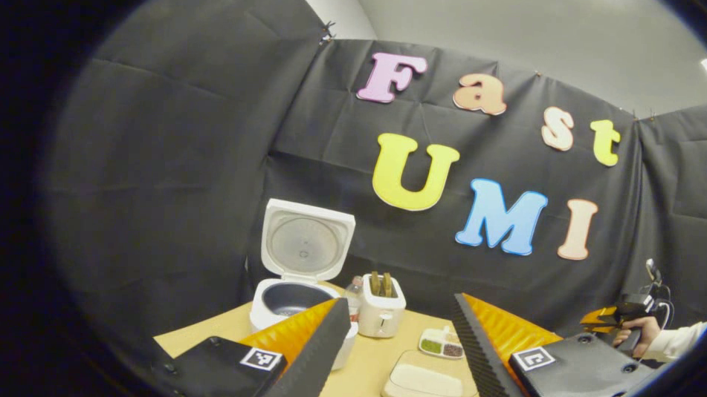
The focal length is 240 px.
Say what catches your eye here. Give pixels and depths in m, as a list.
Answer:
- white rice cooker [291,297]: 0.666 m
- white toaster [381,302]: 0.673 m

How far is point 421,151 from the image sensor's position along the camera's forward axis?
3.163 feet

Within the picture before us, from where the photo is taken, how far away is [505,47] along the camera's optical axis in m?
1.86

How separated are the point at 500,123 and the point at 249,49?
1.18m

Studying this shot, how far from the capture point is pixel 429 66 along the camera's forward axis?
3.231 feet

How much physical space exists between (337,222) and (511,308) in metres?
0.82

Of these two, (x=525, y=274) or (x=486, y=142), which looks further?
(x=486, y=142)

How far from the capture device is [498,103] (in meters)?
0.86

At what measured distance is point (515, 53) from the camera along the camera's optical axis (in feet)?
6.21

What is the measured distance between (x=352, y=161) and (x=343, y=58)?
2.373 ft

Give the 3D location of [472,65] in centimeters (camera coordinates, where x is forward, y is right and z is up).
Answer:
(90.9, 55.8, 77.0)

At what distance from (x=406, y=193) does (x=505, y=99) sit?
703 millimetres

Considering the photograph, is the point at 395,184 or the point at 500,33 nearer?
the point at 395,184

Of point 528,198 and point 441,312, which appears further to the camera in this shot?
point 441,312

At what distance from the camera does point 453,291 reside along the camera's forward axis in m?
0.88

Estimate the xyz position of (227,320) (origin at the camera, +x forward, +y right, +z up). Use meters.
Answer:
(0.562, -0.407, -0.413)

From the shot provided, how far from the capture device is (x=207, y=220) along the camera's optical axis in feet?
2.83

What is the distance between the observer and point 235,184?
98.3 cm
